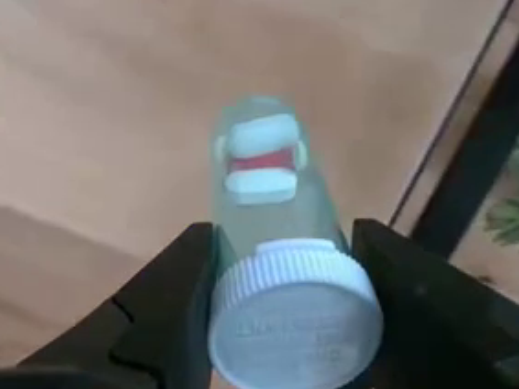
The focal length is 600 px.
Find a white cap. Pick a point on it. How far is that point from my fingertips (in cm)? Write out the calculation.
Where the fingertips would meet: at (292, 244), depth ~ 10.9 cm
White cap: at (298, 311), depth ~ 8.2 cm
Ahead = object depth - fingertip depth = 8.2 - 10.9 = -2.7 cm
Right of the fingertips ~ -0.2 cm
Down from the fingertips ~ 0.5 cm
Distance = sqrt(ahead**2 + right**2 + down**2) = sqrt((-2.7)**2 + (-0.2)**2 + 0.5**2) = 2.8 cm
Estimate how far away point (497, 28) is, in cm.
15.0
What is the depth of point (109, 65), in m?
0.156
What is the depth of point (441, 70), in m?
0.153
